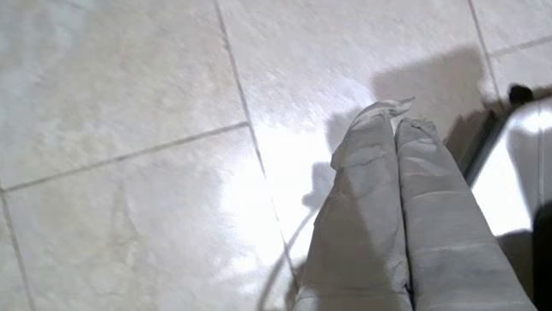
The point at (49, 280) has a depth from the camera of 78.7 cm.
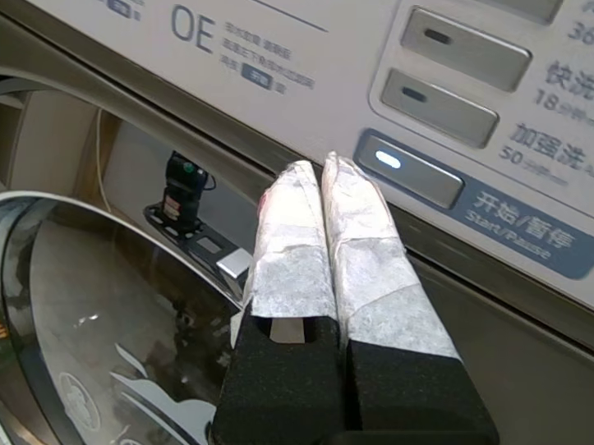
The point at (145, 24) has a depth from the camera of 17.3 cm.
